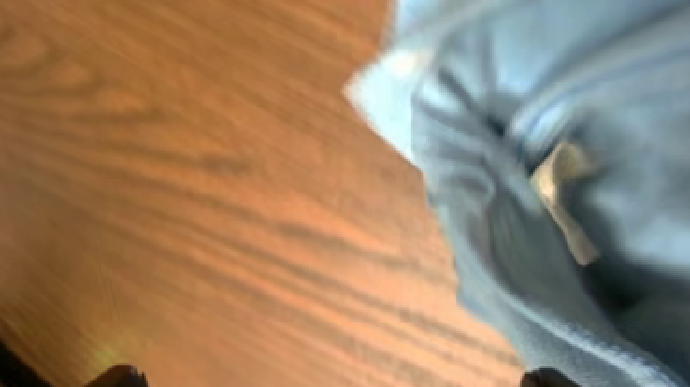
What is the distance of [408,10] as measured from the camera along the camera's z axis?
0.602 feet

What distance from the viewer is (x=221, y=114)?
0.762ft

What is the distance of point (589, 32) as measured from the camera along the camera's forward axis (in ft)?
0.51

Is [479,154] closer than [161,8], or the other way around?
[479,154]

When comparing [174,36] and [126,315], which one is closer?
[174,36]

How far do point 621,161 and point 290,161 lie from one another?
0.365ft

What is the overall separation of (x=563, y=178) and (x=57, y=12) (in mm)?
220

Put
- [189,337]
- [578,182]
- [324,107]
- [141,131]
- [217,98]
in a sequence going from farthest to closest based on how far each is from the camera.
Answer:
[189,337]
[141,131]
[217,98]
[324,107]
[578,182]

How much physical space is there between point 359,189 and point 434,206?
0.03m

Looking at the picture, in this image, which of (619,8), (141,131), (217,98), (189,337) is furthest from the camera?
(189,337)

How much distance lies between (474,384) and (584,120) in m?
0.10

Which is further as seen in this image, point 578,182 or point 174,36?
point 174,36

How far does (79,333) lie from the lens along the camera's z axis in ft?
1.07

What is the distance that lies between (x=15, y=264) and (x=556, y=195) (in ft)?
0.97

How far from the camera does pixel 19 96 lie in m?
0.29

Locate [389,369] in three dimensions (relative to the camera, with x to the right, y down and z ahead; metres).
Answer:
(0.017, 0.066, 0.230)

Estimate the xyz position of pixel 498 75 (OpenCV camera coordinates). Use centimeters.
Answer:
(4.3, -3.3, 17.1)

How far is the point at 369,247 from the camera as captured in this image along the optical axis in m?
0.22

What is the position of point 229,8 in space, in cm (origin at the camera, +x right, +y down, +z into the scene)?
(-4.2, -6.7, 21.6)

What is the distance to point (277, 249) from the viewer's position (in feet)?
0.79

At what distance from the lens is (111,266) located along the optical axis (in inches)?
11.58

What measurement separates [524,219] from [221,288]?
14.0 cm

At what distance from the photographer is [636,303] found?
0.564 feet
